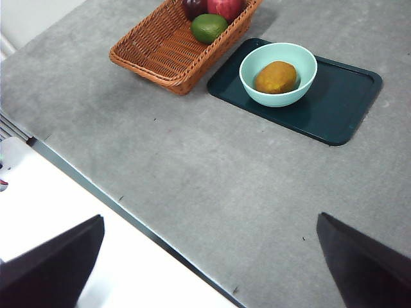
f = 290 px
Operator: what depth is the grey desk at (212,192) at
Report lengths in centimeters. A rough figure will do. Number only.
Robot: 43
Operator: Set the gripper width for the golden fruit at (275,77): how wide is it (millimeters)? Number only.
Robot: 65
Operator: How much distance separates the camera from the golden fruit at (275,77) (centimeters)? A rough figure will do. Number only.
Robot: 46
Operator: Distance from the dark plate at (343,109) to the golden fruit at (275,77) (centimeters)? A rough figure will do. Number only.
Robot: 12
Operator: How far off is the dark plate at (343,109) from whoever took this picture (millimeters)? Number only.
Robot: 460
